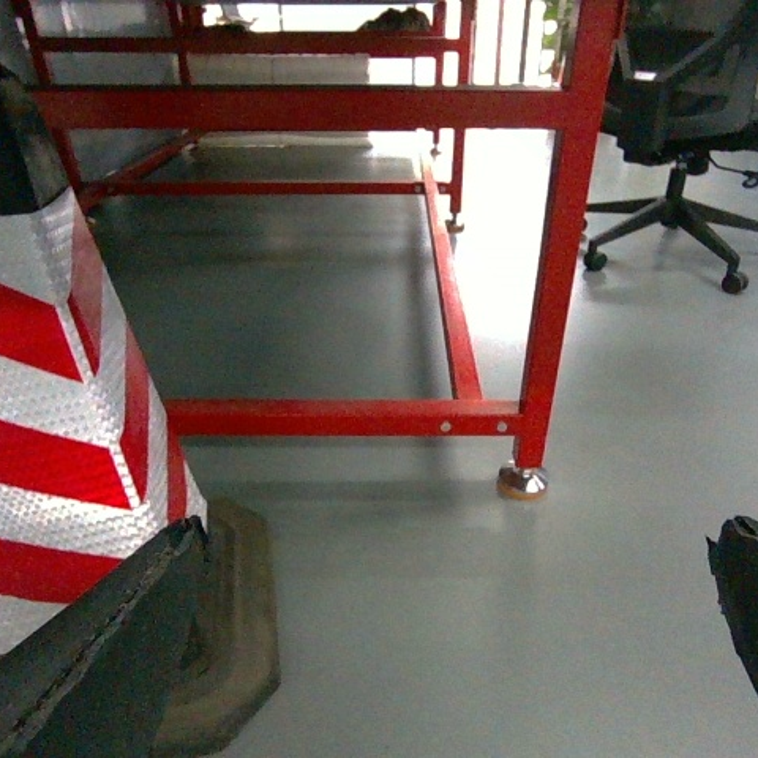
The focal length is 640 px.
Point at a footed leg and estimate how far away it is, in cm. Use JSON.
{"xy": [521, 479], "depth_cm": 95.3}
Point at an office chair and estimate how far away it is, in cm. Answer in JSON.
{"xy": [687, 95], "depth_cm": 145.8}
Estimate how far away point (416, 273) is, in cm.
176.2
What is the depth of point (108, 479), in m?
0.56
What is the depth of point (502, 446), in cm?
106.9
